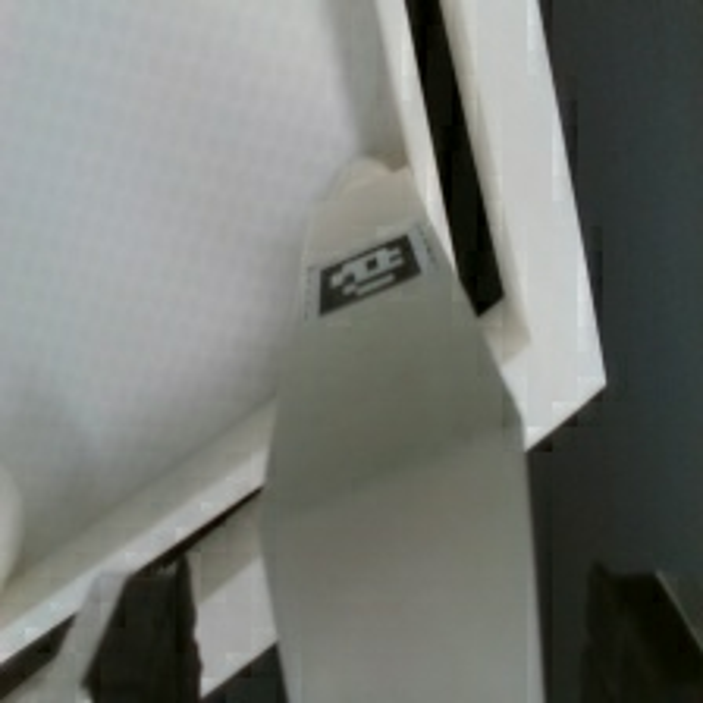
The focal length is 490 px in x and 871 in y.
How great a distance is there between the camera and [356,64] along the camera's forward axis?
0.559 feet

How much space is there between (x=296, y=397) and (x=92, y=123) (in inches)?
5.28

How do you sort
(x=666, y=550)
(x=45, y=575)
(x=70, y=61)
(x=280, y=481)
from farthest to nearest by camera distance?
(x=666, y=550) > (x=45, y=575) > (x=70, y=61) > (x=280, y=481)

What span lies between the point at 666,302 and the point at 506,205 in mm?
85

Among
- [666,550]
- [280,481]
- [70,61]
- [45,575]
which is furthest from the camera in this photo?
[666,550]

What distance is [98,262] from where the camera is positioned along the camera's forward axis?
0.592 feet

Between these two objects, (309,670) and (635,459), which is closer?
(309,670)

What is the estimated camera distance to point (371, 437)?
6.3cm

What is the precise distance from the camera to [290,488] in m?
0.061

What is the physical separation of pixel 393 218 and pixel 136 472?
130mm

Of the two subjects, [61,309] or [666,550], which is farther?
[666,550]

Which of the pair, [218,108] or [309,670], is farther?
[218,108]

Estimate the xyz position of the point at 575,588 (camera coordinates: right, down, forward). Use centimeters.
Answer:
(9.6, 6.0, 21.7)

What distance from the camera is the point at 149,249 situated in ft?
0.592

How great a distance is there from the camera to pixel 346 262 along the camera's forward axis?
111mm

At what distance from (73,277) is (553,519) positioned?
196 mm

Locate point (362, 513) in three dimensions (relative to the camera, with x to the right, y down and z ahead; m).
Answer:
(0.001, 0.011, 0.059)

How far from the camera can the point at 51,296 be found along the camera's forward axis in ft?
0.598

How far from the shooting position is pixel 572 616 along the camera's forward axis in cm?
22.0

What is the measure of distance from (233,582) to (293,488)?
5.05 inches

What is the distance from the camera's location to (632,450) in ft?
0.675

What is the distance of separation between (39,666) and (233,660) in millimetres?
97

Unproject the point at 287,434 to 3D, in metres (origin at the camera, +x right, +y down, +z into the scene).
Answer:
(-0.010, 0.007, 0.069)
